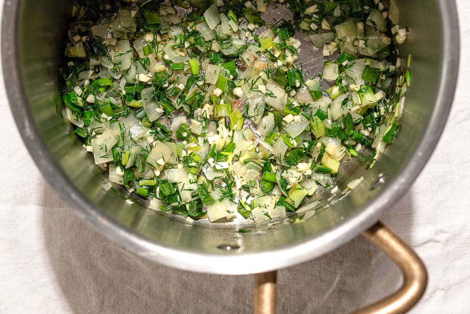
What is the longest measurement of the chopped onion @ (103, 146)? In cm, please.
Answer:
I'd say 1.9 centimeters.
